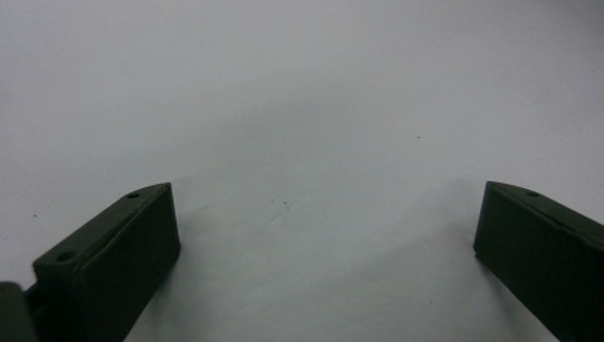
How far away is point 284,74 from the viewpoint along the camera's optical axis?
13.0 centimetres

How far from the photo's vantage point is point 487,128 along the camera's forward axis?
0.119m

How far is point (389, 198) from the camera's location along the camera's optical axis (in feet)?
0.345

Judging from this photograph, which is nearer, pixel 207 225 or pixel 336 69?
pixel 207 225

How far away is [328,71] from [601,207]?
0.358 feet

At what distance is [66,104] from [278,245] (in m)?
0.101

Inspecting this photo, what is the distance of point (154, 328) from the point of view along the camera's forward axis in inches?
3.04

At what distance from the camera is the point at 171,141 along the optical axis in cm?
11.4

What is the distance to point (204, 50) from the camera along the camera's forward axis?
0.136 m

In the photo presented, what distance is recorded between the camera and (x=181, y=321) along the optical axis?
87 mm

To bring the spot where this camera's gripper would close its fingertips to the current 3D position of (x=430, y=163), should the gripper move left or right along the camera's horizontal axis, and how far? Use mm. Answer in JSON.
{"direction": "right", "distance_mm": 37}

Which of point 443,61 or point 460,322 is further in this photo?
point 443,61

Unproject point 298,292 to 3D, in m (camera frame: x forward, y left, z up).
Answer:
(0.091, 0.001, -0.036)

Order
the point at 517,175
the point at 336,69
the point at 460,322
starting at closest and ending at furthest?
the point at 460,322, the point at 517,175, the point at 336,69

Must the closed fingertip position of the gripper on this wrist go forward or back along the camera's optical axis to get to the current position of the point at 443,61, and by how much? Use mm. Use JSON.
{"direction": "forward", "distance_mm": 23}

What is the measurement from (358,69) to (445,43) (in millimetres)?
45

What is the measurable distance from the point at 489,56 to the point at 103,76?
0.168 meters

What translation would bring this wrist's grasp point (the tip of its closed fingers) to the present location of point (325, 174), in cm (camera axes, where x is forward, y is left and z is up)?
(-0.4, 0.2, 0.5)

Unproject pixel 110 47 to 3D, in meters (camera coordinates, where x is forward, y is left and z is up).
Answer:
(0.136, 0.084, 0.054)

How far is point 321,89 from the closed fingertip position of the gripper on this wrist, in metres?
0.043

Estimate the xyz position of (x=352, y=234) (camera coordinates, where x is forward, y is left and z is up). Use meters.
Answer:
(0.099, -0.017, -0.021)

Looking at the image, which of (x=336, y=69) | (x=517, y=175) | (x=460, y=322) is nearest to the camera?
(x=460, y=322)

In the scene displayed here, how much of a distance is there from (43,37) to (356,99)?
14.2cm

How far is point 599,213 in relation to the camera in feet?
0.347

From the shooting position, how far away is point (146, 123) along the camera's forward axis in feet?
0.385

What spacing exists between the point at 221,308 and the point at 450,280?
0.069 metres

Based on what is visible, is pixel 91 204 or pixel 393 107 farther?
pixel 393 107
